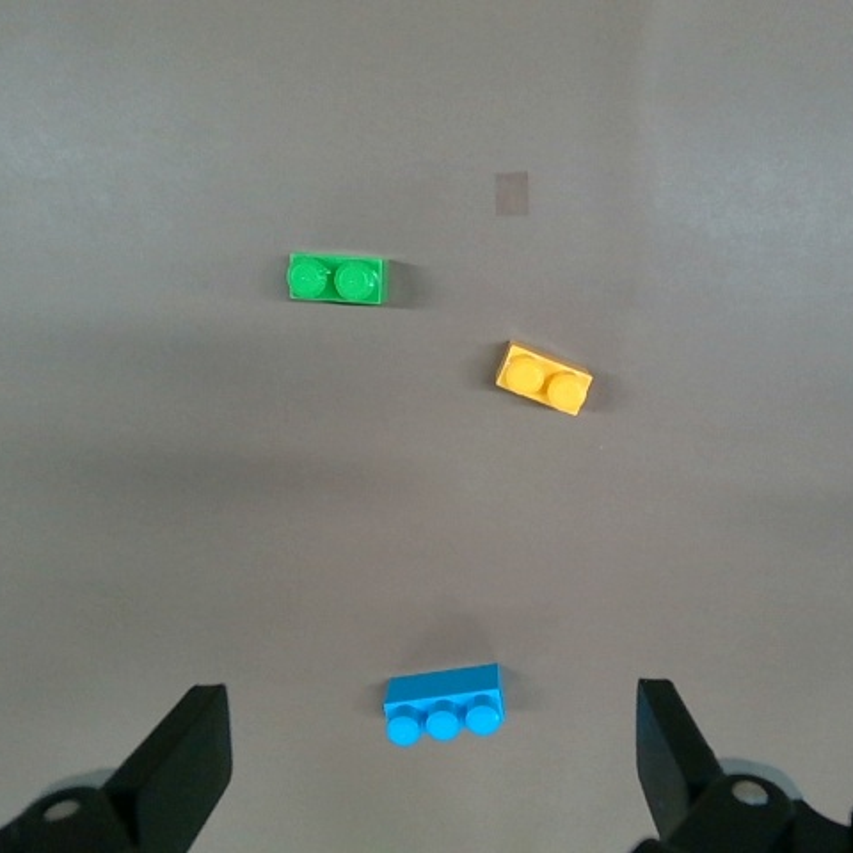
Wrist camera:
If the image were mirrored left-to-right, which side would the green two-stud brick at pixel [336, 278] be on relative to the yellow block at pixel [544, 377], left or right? right
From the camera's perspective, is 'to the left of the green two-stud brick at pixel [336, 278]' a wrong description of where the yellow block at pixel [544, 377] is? yes
